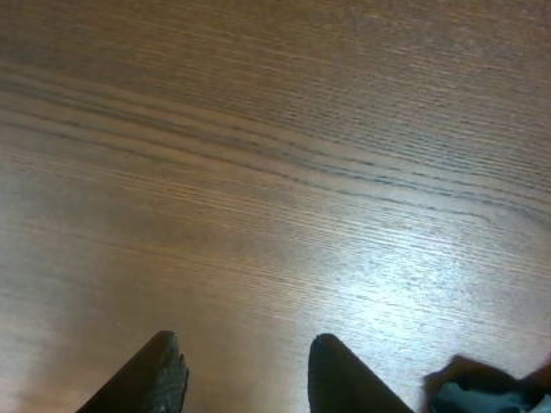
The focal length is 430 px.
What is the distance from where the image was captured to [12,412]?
0.366 m

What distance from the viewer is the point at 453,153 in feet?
0.787

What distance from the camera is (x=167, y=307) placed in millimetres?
300

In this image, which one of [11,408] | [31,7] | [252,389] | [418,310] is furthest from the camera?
[11,408]

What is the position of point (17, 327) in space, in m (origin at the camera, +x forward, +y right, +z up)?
(0.315, -0.197, -0.093)

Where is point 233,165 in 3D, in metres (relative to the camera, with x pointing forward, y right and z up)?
(0.246, -0.025, 0.024)

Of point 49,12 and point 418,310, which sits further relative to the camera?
point 418,310

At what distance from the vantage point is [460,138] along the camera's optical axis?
0.236 meters

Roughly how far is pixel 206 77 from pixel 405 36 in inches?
3.96

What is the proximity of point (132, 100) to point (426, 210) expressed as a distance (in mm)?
179

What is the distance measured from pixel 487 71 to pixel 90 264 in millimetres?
262

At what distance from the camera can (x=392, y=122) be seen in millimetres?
232

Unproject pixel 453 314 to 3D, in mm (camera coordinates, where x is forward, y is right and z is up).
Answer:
(295, 117, -71)

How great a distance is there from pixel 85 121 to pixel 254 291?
0.151 metres

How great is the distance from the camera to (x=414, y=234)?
0.266 meters

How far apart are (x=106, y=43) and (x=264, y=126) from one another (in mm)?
93

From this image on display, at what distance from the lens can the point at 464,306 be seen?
29.2 centimetres

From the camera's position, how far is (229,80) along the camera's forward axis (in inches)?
8.76

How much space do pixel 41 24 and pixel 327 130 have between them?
15.9 cm

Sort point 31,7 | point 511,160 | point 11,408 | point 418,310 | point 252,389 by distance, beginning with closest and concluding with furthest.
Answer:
point 31,7 → point 511,160 → point 418,310 → point 252,389 → point 11,408

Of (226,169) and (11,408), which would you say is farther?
(11,408)

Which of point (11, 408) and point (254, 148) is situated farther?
point (11, 408)

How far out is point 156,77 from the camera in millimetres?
222
